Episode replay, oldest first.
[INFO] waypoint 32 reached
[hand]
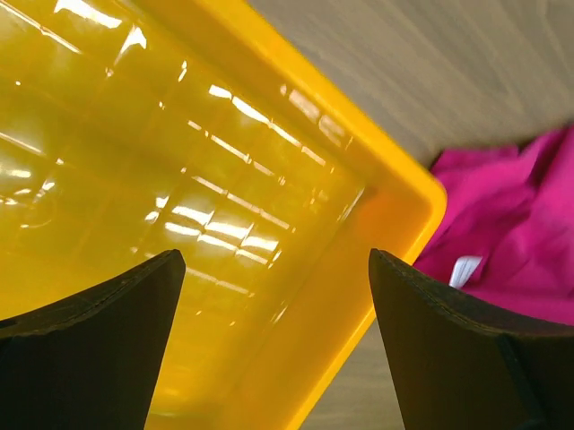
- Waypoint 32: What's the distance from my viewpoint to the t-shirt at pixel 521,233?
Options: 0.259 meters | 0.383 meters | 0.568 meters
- 0.259 meters
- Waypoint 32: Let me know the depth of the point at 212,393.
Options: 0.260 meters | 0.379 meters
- 0.260 meters
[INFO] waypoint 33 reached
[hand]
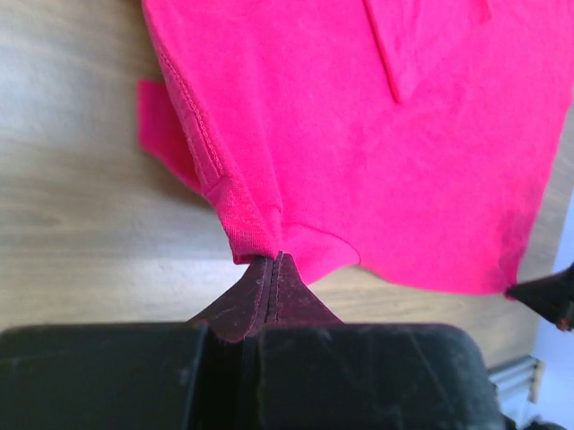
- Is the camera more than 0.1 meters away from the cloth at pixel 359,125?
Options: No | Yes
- Yes
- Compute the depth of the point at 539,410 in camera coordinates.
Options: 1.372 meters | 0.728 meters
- 0.728 meters
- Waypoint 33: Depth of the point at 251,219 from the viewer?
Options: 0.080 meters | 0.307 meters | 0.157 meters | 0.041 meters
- 0.157 meters
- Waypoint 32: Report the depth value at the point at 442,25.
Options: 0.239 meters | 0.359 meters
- 0.239 meters
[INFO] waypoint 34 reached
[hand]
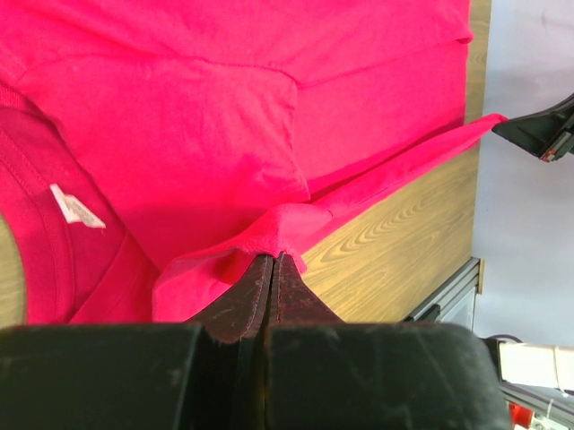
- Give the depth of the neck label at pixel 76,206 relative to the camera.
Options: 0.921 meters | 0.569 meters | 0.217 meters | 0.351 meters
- 0.217 meters
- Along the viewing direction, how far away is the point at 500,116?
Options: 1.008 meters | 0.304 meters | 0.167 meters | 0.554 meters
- 0.554 meters
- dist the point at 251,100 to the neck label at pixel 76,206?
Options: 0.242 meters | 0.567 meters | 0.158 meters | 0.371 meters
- 0.158 meters
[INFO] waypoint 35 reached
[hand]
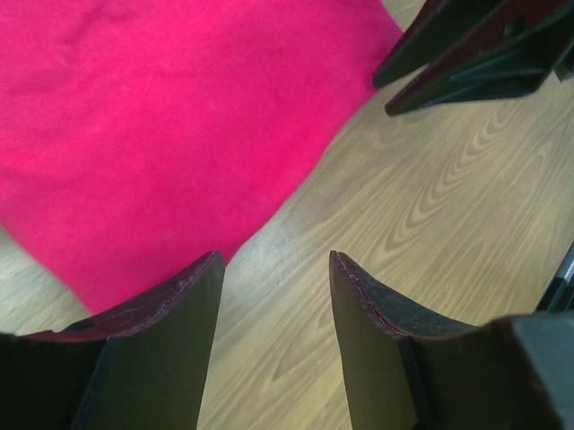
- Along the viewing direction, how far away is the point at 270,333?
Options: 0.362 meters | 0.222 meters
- 0.222 meters
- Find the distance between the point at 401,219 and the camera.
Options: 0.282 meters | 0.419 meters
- 0.282 meters
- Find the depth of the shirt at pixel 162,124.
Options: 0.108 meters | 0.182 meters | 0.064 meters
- 0.182 meters
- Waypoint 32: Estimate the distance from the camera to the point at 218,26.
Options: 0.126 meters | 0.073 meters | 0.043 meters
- 0.126 meters
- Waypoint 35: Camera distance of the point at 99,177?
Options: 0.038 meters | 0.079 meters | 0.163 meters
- 0.163 meters
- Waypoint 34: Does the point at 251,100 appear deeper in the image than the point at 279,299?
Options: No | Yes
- Yes
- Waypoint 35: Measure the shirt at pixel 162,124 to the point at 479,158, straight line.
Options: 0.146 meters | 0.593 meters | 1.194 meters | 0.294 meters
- 0.294 meters
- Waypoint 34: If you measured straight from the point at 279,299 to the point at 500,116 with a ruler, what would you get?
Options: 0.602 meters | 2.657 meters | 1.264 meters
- 0.602 meters
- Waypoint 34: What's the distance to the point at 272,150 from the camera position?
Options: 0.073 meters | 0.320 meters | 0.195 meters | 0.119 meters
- 0.320 meters
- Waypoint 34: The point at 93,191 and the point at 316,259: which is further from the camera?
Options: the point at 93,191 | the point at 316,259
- the point at 316,259
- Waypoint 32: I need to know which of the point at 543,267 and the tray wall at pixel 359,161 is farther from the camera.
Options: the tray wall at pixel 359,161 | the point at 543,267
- the point at 543,267
